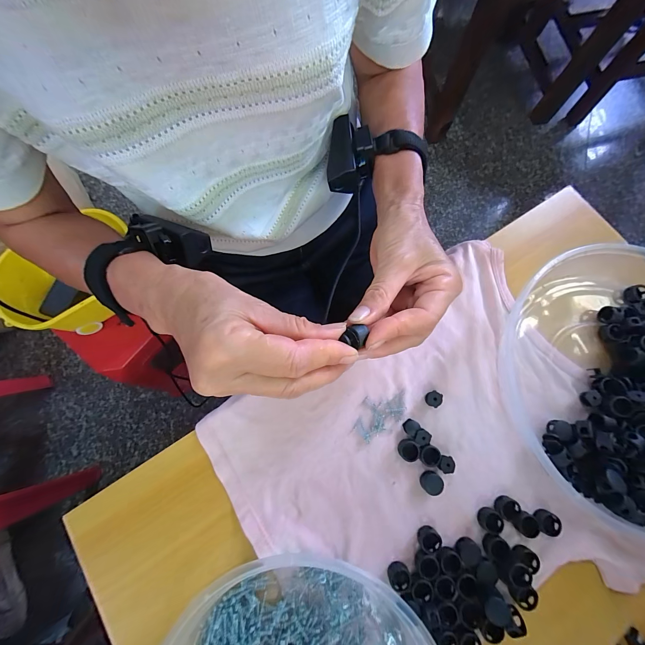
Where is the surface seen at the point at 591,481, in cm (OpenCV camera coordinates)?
(21.2, 12.5, 22.6)

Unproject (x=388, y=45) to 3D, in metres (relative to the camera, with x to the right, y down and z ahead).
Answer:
(0.058, -0.241, 0.249)

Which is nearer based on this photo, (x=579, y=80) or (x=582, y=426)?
(x=582, y=426)

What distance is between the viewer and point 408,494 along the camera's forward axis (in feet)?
0.807

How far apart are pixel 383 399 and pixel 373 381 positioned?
1.8 cm

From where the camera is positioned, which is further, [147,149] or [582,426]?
[582,426]

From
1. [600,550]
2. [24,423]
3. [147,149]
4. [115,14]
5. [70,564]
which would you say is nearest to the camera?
[115,14]

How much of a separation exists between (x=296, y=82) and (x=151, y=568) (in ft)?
1.259

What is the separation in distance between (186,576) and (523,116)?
139.8cm

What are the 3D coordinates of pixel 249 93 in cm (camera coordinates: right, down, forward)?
(-4.9, -15.5, 19.4)

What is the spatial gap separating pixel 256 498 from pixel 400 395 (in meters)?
0.153

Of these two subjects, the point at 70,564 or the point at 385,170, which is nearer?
the point at 385,170

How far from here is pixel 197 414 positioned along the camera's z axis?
0.785 metres

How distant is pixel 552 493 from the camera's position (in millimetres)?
242

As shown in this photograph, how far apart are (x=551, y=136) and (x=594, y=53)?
0.235m

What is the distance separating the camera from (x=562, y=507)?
9.30 inches

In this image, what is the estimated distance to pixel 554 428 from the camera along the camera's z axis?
0.798 feet

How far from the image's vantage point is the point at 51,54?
14.8cm

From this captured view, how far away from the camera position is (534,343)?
0.900 ft

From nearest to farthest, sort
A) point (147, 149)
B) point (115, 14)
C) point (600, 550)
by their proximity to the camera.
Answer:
point (115, 14), point (147, 149), point (600, 550)

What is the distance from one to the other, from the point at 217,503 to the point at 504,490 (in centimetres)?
24.7

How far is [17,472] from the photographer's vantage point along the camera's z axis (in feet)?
2.400

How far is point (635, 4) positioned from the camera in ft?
2.156
